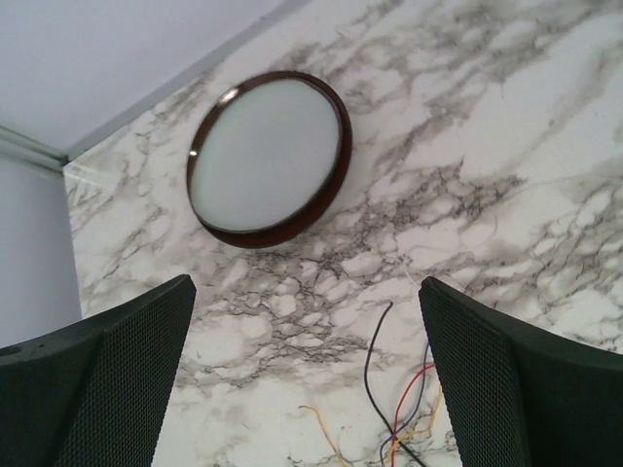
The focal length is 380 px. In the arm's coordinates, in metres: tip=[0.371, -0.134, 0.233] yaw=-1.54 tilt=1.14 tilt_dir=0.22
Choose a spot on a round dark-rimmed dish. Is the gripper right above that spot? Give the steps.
Round dark-rimmed dish: pixel (286, 229)
Where the gripper would land: (394, 304)
Gap right in the image ≈ -0.100 m
Gap up in the image ≈ 0.076 m
Image right, in the arm's axes = (cos(yaw), sin(yaw)) = (cos(-1.54), sin(-1.54)) = (0.031, -1.000)
Image up, in the arm's axes = (-sin(yaw), cos(yaw)) = (1.000, 0.031)
Move = gap right · image right + gap up · image up = -0.100 · (0.031, -1.000) + 0.076 · (1.000, 0.031) = (0.073, 0.102) m
Target = tip + move = (0.371, -0.134) + (0.073, 0.102) = (0.444, -0.032) m
Length of the move = √(0.073² + 0.102²) = 0.125 m
Lined up (within 0.02 m)? 0.125 ≥ 0.02, so no
